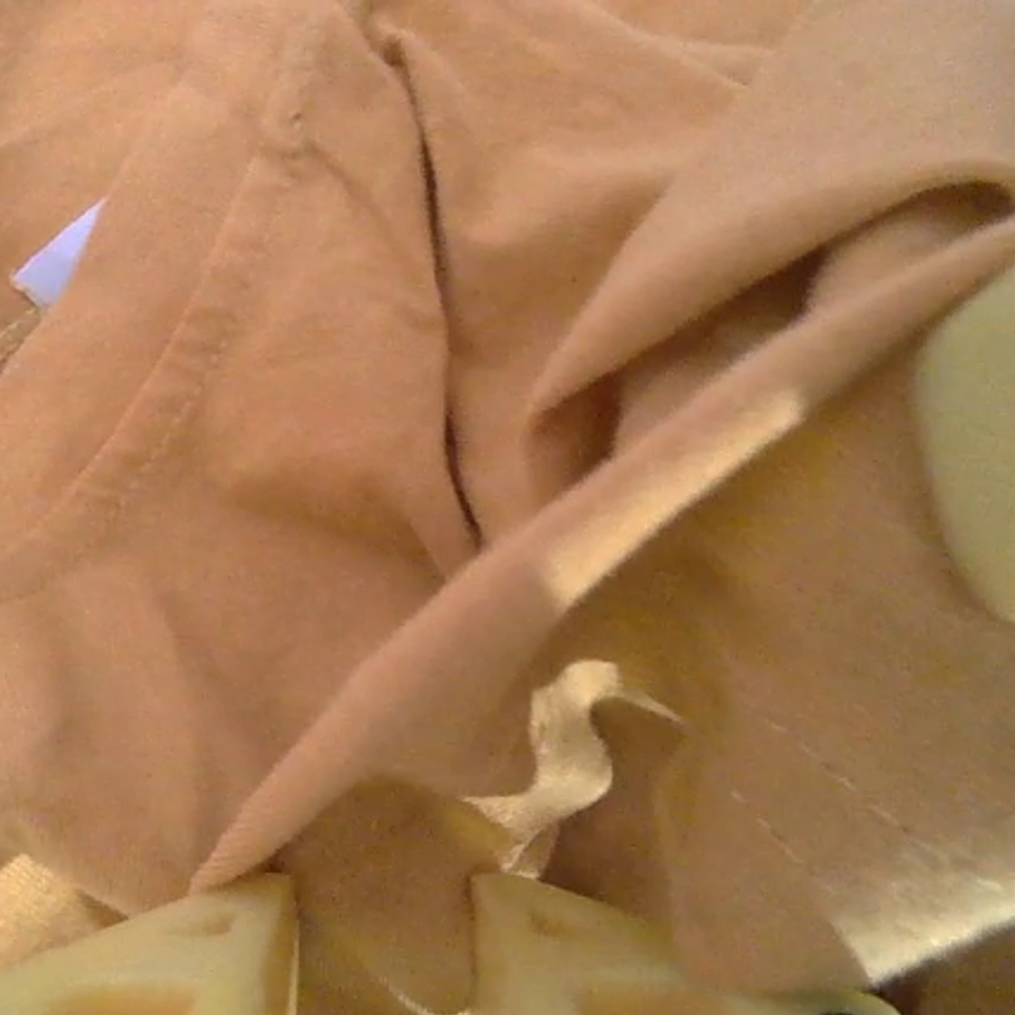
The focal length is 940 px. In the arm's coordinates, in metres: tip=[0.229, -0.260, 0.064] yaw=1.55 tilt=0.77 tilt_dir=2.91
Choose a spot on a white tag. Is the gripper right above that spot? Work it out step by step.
White tag: pixel (62, 247)
Going straight down, the gripper lands at: (383, 924)
Offset right in the image ≈ -0.040 m
Offset up in the image ≈ 0.084 m
Image right, in the arm's axes = (cos(yaw), sin(yaw)) = (cos(1.55), sin(1.55)) = (0.021, 1.000)
Image up, in the arm's axes = (-sin(yaw), cos(yaw)) = (-1.000, 0.021)
Move = offset right * image right + offset up * image up = -0.040 * (0.021, 1.000) + 0.084 * (-1.000, 0.021) = (-0.085, -0.038) m
Goal = tip + move = (0.229, -0.260) + (-0.085, -0.038) = (0.144, -0.298) m
Distance to move = sqrt((-0.085)^2 + (-0.038)^2) = 0.093 m
Lined up (within 0.02 m)? 0.093 >= 0.02, so no
